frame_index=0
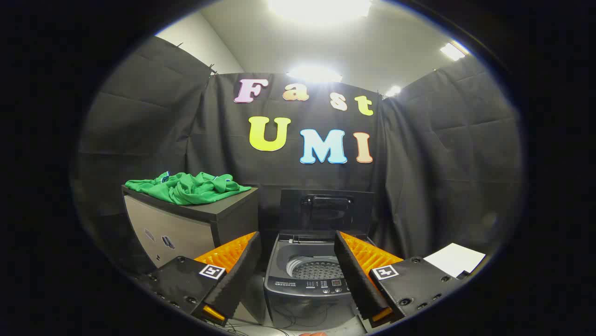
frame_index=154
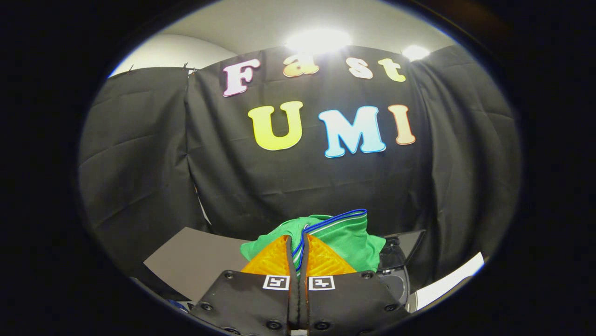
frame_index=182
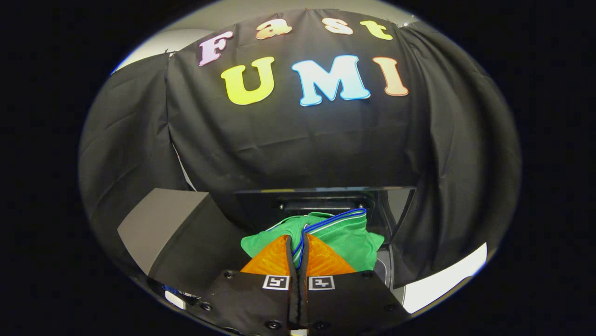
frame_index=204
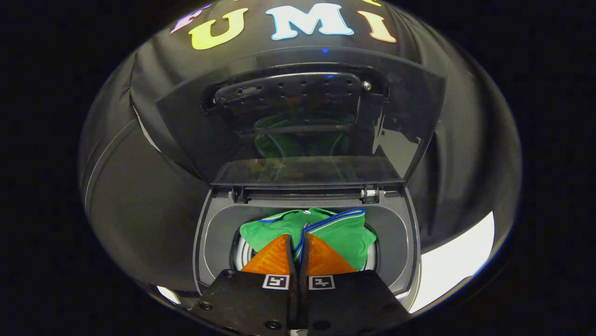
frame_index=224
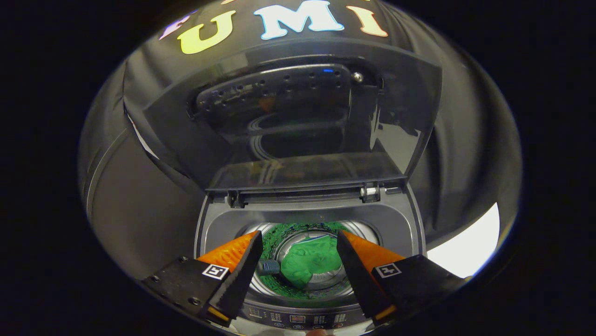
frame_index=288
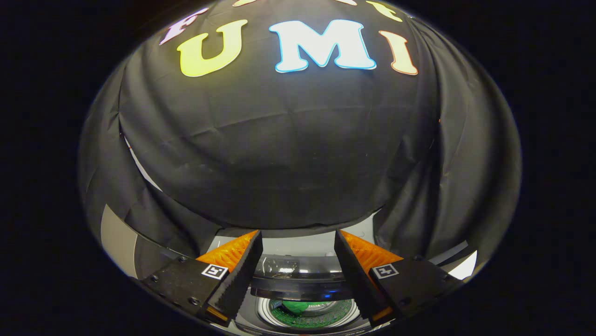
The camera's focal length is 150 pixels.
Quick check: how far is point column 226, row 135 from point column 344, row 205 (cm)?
77.9 cm
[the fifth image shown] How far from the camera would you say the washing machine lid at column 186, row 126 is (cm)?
14.7 cm
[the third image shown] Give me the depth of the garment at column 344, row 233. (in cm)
13.8 cm
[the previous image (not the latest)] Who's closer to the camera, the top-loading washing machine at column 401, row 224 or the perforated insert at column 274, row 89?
The perforated insert
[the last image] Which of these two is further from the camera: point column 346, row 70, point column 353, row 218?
Point column 353, row 218
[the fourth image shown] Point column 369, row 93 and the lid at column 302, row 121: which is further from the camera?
The lid at column 302, row 121
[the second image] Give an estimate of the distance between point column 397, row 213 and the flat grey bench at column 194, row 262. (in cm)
117.4 cm
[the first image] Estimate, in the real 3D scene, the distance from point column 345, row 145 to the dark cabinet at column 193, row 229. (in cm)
116.2 cm
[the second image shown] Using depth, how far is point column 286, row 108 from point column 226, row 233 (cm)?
105.2 cm
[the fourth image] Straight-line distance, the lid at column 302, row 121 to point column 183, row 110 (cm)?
17.2 cm
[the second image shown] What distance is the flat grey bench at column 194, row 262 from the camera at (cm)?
24.4 cm
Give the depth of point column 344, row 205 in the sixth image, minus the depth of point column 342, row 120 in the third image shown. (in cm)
15.9 cm
